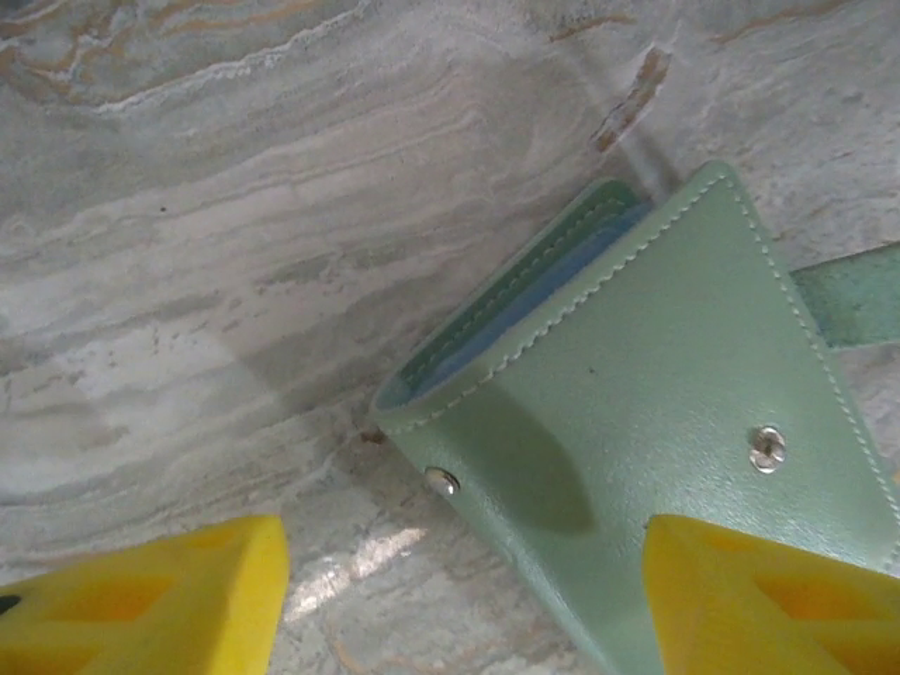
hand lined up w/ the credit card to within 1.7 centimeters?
No
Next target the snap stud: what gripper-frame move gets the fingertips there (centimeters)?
6.1 right, 0.4 up, 2.2 forward
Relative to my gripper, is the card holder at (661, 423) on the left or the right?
right
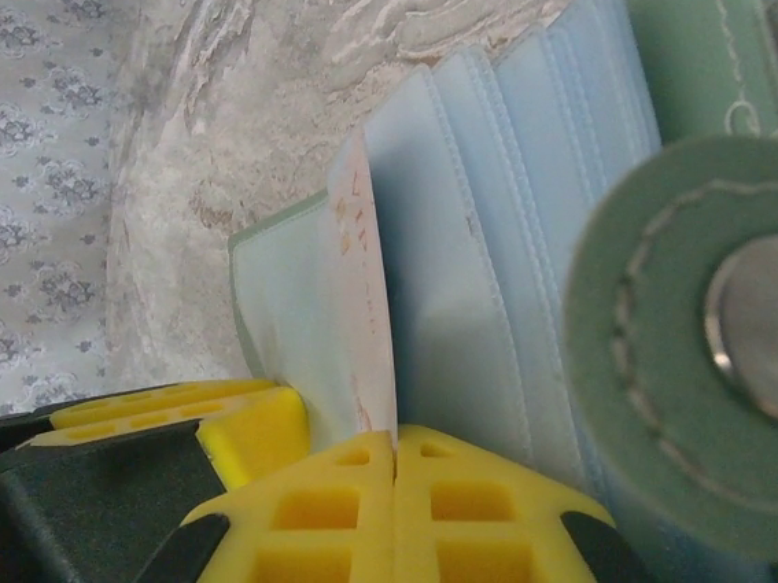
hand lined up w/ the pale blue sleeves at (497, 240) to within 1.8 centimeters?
No
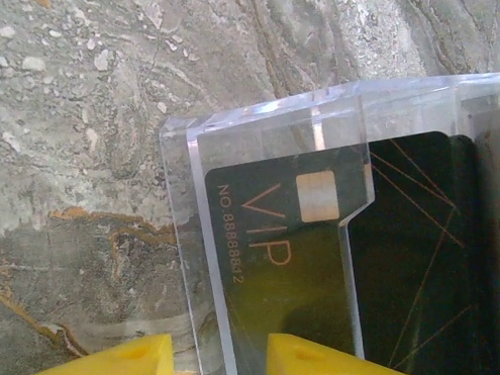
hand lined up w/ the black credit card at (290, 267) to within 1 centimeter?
No
